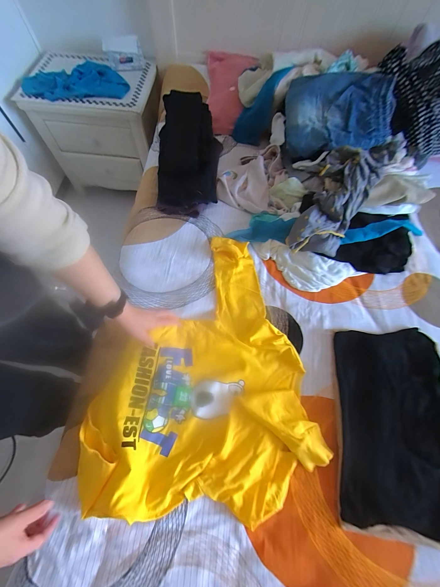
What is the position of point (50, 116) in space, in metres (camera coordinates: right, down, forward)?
(-0.685, -0.714, 0.926)

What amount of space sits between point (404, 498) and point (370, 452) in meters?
0.086

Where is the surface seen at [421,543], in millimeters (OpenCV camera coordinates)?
(380, 470, 433)

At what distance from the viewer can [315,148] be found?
2.456ft

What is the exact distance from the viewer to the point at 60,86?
85.6cm

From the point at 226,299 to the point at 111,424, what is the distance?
38.8 cm

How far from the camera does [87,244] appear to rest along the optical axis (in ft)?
1.070

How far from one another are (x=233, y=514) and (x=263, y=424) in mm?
174

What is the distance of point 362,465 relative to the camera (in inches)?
19.39

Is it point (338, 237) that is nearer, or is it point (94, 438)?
point (94, 438)

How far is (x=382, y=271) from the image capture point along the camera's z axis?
0.704 meters

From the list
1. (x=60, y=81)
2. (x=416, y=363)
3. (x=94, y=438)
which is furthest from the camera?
(x=60, y=81)

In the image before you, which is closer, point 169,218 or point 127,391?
point 127,391

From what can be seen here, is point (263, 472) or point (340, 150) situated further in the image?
point (340, 150)

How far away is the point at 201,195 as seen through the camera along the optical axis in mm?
738

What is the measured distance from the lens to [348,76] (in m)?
0.783

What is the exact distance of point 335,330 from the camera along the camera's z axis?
1.993 feet

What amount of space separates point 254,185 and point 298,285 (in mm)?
406

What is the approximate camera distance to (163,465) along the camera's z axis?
1.531ft

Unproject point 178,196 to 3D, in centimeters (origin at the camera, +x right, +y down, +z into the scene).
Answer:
(-13.1, -30.9, 73.2)

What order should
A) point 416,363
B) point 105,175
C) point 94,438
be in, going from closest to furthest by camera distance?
point 94,438
point 416,363
point 105,175

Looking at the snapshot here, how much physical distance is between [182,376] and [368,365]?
0.448 m

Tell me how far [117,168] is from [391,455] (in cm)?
143.7
